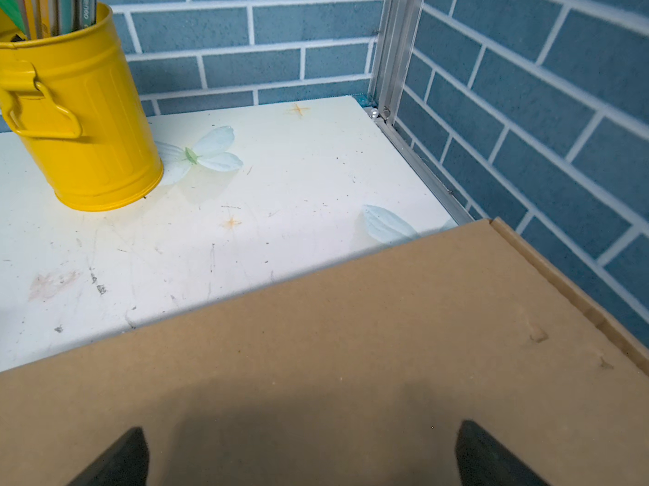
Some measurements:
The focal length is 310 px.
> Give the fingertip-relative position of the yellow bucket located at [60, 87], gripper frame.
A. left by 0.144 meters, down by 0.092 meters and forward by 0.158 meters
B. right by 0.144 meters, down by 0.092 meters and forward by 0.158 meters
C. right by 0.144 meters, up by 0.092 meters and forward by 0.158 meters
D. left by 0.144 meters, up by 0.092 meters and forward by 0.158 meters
D
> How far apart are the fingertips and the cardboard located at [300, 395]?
0.026 meters
